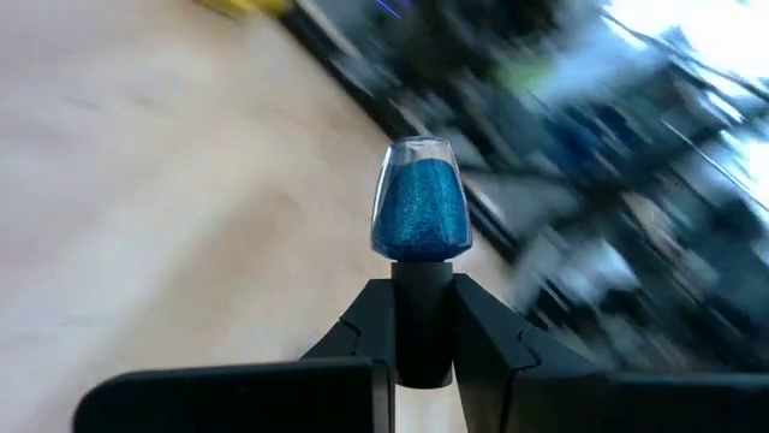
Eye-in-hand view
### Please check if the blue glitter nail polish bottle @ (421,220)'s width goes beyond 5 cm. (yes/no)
no

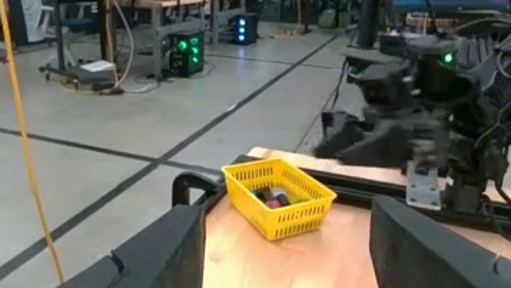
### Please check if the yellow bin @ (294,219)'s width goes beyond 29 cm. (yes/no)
no

